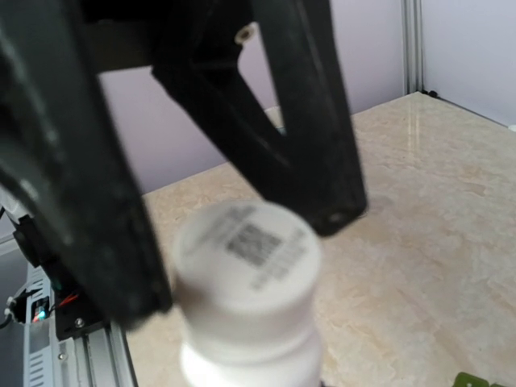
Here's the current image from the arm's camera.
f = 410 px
Operator: How about the white cap at (247, 255), does it exceed 5 centimeters across?
Robot: No.
Operator: Checking: how far is the white cap at (247, 255) from my camera right now (centimeters)? Tell me briefly.
Robot: Somewhere near 6.4 centimeters.
